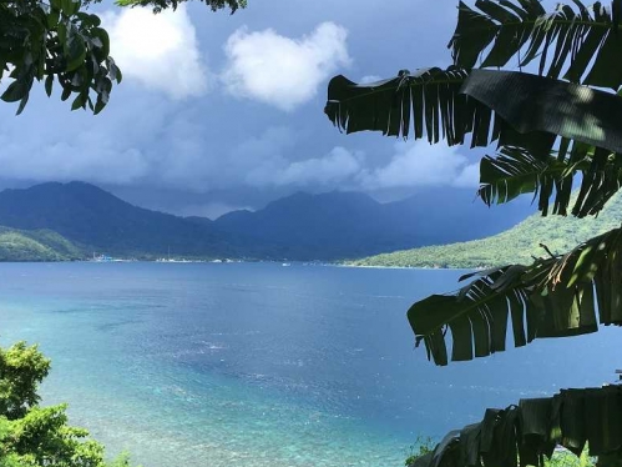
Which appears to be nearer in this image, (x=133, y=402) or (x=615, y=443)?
(x=615, y=443)

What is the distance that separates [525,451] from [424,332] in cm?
86

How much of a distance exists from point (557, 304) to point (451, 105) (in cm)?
117

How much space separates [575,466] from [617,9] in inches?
273

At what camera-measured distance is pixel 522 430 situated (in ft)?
9.19

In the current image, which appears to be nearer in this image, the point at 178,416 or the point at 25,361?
the point at 25,361

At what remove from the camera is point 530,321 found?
137 inches

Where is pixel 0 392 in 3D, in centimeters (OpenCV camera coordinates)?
(-603, 309, 1076)

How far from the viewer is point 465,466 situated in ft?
9.67

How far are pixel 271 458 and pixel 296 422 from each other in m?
4.79

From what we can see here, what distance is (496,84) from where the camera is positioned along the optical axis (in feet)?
7.98

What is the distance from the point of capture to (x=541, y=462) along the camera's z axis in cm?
288

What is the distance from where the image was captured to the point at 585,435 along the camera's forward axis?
8.72 ft

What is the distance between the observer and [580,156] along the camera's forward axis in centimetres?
326

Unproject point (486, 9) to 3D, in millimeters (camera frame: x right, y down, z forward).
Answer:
(864, -1104, 2906)

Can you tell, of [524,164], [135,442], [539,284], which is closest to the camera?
[539,284]

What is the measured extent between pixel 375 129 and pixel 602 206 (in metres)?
1.30

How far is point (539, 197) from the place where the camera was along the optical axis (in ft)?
12.3

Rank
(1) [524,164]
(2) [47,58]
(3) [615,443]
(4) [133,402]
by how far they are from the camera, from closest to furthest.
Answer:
1. (2) [47,58]
2. (3) [615,443]
3. (1) [524,164]
4. (4) [133,402]

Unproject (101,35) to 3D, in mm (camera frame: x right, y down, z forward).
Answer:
(-360, -338, 972)

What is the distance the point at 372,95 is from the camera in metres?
3.02

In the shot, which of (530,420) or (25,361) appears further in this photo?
(25,361)

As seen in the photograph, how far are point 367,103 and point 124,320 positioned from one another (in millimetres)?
51505
